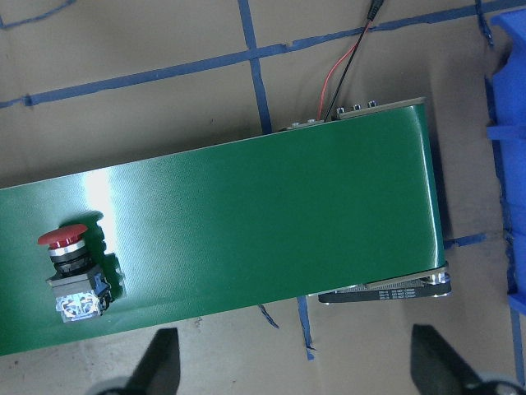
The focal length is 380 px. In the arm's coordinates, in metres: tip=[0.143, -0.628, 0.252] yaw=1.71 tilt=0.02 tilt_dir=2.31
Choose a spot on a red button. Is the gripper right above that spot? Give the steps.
Red button: at (64, 236)
Where the gripper would land: (275, 246)
Offset right in the image ≈ -0.179 m
Offset up in the image ≈ 0.015 m
Image right, in the arm's axes = (cos(yaw), sin(yaw)) = (cos(1.71), sin(1.71)) = (-0.139, 0.990)
Image up, in the arm's axes = (-sin(yaw), cos(yaw)) = (-0.990, -0.139)
Move = offset right × image right + offset up × image up = -0.179 × (-0.139, 0.990) + 0.015 × (-0.990, -0.139) = (0.010, -0.179) m
Goal = tip + move = (0.143, -0.628) + (0.010, -0.179) = (0.153, -0.807) m
Length of the move = √(0.010² + (-0.179)²) = 0.179 m
Lined up (within 0.02 m)? 0.179 ≥ 0.02, so no
